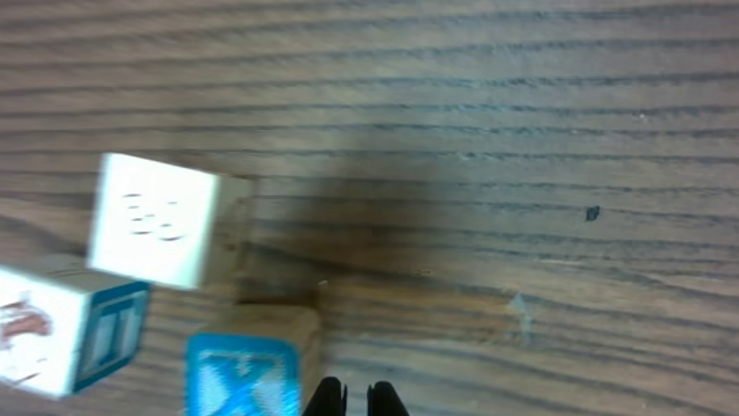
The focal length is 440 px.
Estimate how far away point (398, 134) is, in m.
0.135
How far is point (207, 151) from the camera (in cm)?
13.9
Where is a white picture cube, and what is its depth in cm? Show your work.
Location: (172, 209)
Edge pixels: (156, 282), (179, 166)
Size in pixels = √((179 - 156)² + (282 - 166)²) = 118 px
True size ≈ 3.0 cm
Distance = focal length × true size / size in pixels = 440 × 3.0 / 118 = 11.2 cm
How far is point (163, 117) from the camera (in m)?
0.139
